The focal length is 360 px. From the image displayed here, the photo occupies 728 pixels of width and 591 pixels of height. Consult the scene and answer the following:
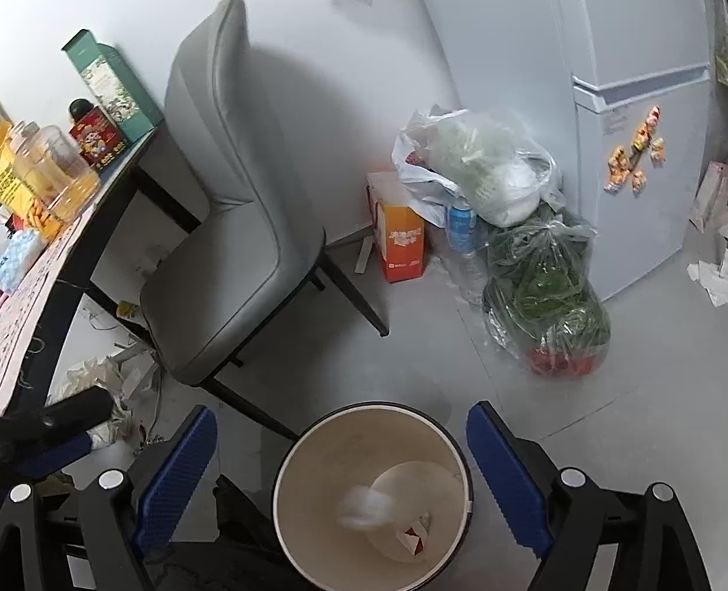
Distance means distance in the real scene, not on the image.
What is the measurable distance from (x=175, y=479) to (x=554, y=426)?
821 mm

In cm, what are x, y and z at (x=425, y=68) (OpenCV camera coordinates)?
(17.7, -62.2, 82.8)

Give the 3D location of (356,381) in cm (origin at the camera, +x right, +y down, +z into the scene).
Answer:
(-1.8, 23.2, 94.6)

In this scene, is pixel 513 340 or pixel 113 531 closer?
pixel 113 531

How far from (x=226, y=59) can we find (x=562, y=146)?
59.2cm

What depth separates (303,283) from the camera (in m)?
0.68

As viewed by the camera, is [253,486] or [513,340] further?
[253,486]

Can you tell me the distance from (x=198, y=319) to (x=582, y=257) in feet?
2.53

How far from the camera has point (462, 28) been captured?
1.971ft

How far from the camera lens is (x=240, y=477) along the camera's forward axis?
0.88m

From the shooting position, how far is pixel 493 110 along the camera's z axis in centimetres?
70.2

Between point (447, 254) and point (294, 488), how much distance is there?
2.261 feet

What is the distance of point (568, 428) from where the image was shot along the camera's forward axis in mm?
674

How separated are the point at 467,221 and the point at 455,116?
0.24 m

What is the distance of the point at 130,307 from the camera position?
1.05 m

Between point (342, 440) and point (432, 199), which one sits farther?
point (432, 199)

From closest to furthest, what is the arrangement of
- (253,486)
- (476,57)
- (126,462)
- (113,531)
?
1. (113,531)
2. (476,57)
3. (253,486)
4. (126,462)

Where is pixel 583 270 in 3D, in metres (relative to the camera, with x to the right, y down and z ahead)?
(0.458, -0.056, 0.645)

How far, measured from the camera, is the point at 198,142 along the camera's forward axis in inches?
29.65

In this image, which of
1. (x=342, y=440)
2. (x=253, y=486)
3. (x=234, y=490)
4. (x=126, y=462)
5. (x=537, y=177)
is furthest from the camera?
(x=126, y=462)

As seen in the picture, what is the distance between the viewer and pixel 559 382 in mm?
745

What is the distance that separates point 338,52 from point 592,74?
0.63m

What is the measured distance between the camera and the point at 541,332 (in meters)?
0.67
